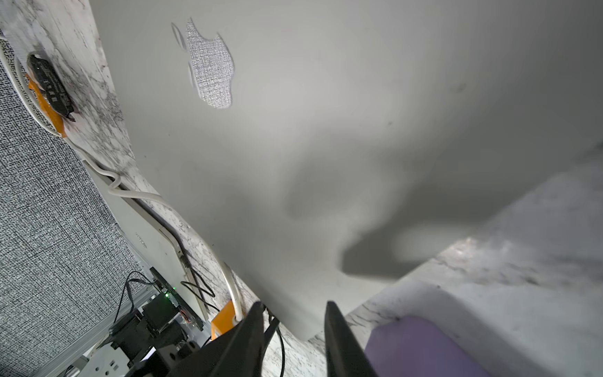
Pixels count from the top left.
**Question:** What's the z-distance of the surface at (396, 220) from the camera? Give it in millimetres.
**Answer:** It's roughly 83 mm from the lens.

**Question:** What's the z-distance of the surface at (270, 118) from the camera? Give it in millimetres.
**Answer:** It's roughly 92 mm from the lens.

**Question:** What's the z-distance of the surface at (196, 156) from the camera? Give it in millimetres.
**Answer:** It's roughly 143 mm from the lens.

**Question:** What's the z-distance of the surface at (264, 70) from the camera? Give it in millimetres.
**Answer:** It's roughly 82 mm from the lens.

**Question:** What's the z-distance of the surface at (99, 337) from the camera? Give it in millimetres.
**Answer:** It's roughly 734 mm from the lens.

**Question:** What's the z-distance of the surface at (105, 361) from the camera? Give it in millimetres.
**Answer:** It's roughly 425 mm from the lens.

